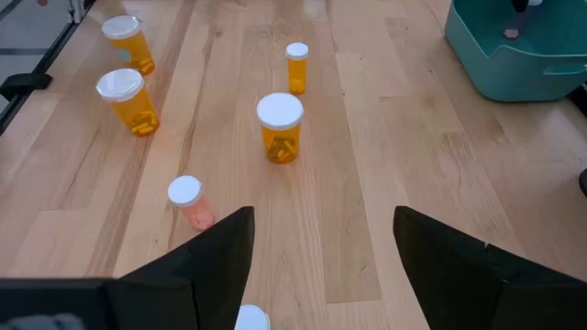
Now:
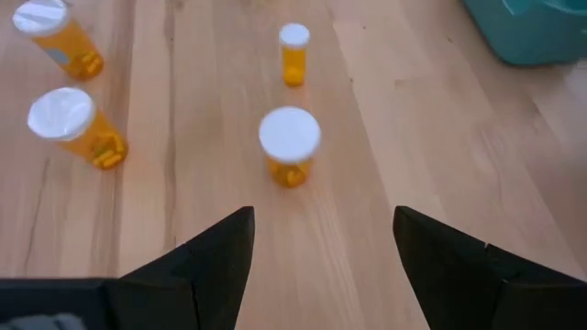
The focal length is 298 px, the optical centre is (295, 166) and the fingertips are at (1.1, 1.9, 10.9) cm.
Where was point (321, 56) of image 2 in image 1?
[322, 75]
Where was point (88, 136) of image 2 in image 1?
[134, 103]
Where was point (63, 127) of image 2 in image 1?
[120, 91]
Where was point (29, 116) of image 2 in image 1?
[99, 82]
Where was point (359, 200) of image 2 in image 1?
[336, 181]
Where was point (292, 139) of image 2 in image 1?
[281, 112]
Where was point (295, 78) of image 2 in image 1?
[298, 87]
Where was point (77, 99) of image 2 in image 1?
[133, 74]
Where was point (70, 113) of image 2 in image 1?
[126, 83]
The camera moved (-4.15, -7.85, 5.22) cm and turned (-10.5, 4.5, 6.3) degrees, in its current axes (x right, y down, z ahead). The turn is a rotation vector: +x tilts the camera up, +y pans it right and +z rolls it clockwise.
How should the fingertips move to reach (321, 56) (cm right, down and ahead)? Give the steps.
Match in image 1: (322, 75)
Lens distortion: small
With the camera's turn undone = (322, 75) rotated by (10.5, -4.5, -6.3) degrees = (286, 10)
Parallax in y = 10 - 56 = -46 px
Pixels from centre = 10 - 166 = -156 px
Depth = (focal length × move down - pixels from centre × move ahead) / parallax = (298 × (-7.85) - (-156) × 5.22) / (-46) = (-2339.3 - (-814.32)) / (-46) = -1524.98 / (-46) = 33.2 cm
Right of the camera = (x - centre x) × depth / focal length = (321 - 295) × 33.2 / 298 = 2.9 cm
Down from the camera = (y - centre y) × depth / focal length = (56 - 166) × 33.2 / 298 = -12.3 cm
Offset = (right, down, depth) - fingertips = (2.9, -12.3, 33.2) - (1.1, 1.9, 10.9) = (1.8, -14.2, 22.3) cm
If I closed now, would that point be between the fingertips? no
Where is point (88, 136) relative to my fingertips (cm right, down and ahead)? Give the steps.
Match in image 1: (134, 103)
Lens distortion: small
With the camera's turn undone = (134, 103) rotated by (10.5, -4.5, -6.3) degrees = (83, 60)
Parallax in y = 60 - 136 = -76 px
Pixels from centre = 60 - 166 = -106 px
Depth = (focal length × move down - pixels from centre × move ahead) / parallax = (298 × (-7.85) - (-106) × 5.22) / (-76) = (-2339.3 - (-553.32)) / (-76) = -1785.98 / (-76) = 23.5 cm
Right of the camera ≈ -16.5 cm
Down from the camera ≈ -2.4 cm
Offset = (right, down, depth) - fingertips = (-16.5, -2.4, 23.5) - (1.1, 1.9, 10.9) = (-17.6, -4.3, 12.6) cm
If I closed now, would that point be between the fingertips? no
